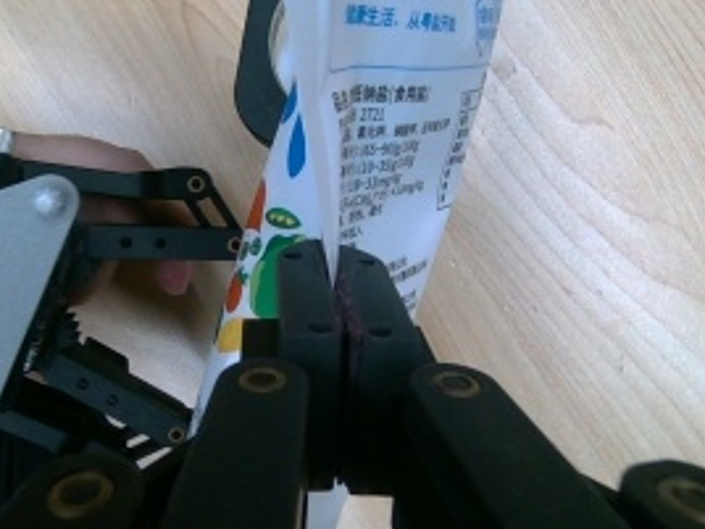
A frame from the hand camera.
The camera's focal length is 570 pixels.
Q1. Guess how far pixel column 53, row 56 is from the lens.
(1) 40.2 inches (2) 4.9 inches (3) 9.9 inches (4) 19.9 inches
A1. (3)

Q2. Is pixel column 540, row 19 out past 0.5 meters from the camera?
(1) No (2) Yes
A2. (1)

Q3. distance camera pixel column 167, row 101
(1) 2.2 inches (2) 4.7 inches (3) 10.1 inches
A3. (3)

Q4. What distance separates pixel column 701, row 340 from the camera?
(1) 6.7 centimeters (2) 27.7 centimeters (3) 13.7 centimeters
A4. (2)

